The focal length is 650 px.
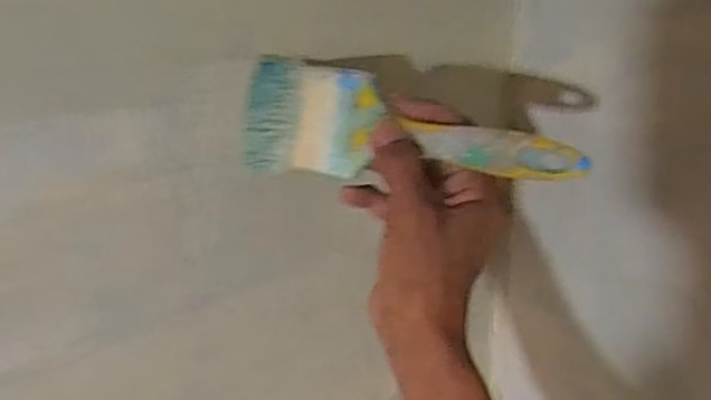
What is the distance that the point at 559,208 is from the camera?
21.59 inches

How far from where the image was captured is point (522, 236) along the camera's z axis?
22.99 inches

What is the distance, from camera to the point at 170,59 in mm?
337

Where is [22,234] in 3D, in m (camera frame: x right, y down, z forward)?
(-0.161, 0.017, 0.316)

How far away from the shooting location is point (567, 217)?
0.546m

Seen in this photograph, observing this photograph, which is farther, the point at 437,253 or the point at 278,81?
the point at 278,81

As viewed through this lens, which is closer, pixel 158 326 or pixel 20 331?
pixel 20 331

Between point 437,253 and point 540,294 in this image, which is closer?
point 437,253

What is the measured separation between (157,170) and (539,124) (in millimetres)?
320

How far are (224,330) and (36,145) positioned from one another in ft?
0.578

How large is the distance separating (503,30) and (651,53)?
0.113 m

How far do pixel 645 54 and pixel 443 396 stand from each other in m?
0.313

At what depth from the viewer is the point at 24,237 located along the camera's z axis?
31.8 cm

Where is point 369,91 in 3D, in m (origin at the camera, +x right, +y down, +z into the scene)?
(0.008, -0.062, 0.372)

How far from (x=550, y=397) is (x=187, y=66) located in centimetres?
48.1

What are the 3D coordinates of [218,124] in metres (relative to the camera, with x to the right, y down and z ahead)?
(-0.077, -0.043, 0.369)

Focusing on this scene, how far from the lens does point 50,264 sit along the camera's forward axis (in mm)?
332

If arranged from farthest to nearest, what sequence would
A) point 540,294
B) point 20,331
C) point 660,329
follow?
point 540,294
point 660,329
point 20,331

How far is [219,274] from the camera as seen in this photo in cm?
41.1

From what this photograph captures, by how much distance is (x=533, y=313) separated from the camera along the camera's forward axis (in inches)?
24.19

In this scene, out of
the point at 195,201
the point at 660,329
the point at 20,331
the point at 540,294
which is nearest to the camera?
the point at 20,331

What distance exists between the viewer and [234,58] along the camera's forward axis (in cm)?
36.5

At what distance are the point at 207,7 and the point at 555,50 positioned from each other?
295 millimetres
